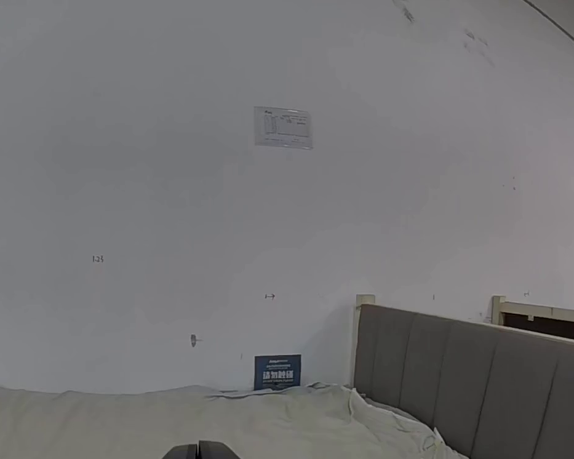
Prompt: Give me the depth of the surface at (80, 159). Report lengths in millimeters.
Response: 1086

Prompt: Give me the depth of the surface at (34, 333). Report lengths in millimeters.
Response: 952

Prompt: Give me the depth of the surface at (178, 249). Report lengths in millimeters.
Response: 1148

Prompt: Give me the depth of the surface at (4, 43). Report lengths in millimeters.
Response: 1037

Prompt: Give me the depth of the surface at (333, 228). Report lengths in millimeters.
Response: 1327

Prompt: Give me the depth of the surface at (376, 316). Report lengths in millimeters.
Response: 1095

